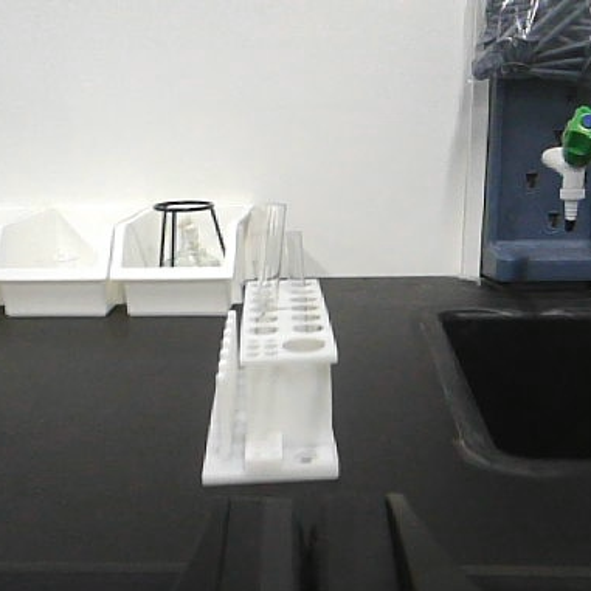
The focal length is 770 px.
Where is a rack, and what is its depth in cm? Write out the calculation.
Location: (275, 390)
Opposite edges: (216, 377), (331, 377)
Apparent size = 331 − 216 = 115 px
Physical size ≈ 8.5 cm
Distance = focal length × physical size ÷ apparent size = 770 × 8.5 ÷ 115 = 56.9 cm
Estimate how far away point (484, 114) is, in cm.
108.1
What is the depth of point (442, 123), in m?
1.104
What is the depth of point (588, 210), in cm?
109.8
